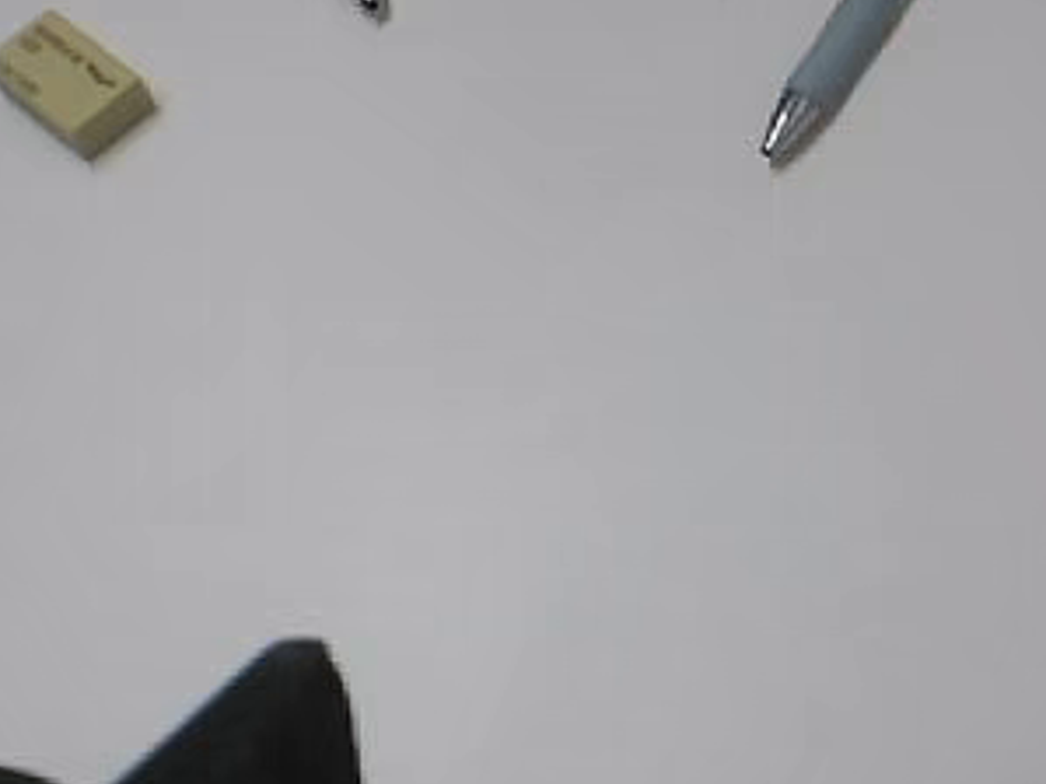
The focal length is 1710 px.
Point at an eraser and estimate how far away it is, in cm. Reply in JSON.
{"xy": [82, 92], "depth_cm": 38.7}
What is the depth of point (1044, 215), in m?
0.380
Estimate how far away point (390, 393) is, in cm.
36.4
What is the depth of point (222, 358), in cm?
36.8
